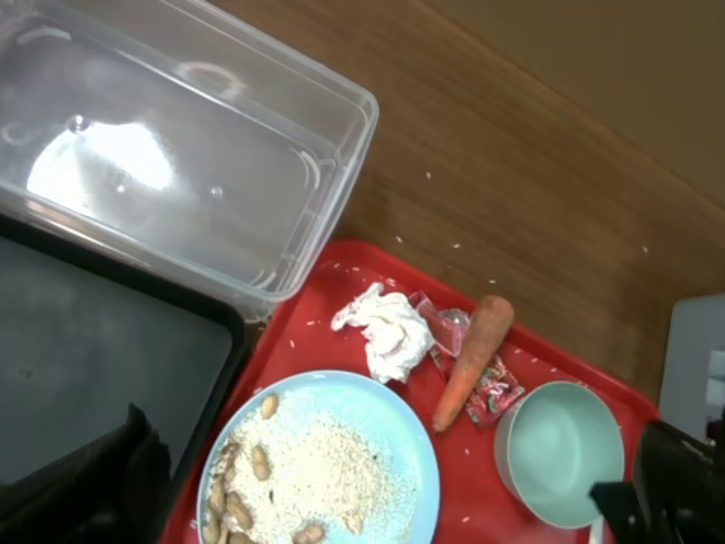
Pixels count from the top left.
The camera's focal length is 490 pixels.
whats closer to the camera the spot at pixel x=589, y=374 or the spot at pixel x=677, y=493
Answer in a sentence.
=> It looks like the spot at pixel x=677, y=493 is nearer.
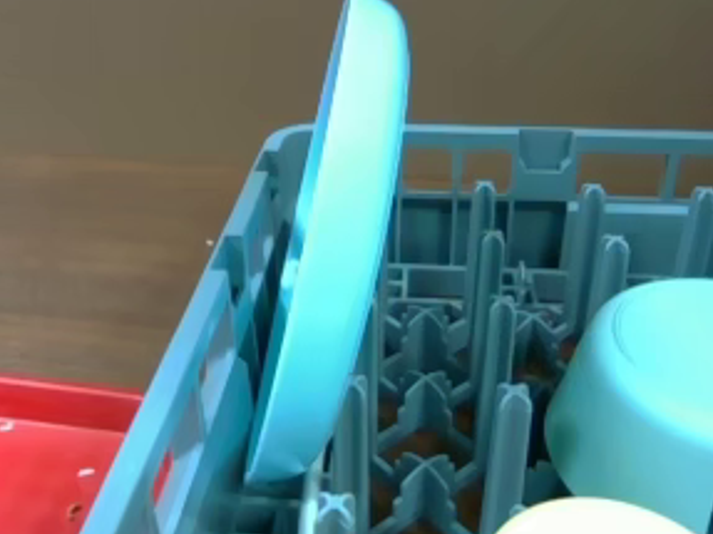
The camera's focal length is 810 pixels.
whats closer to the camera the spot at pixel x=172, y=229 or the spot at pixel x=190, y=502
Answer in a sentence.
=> It looks like the spot at pixel x=190, y=502 is nearer.
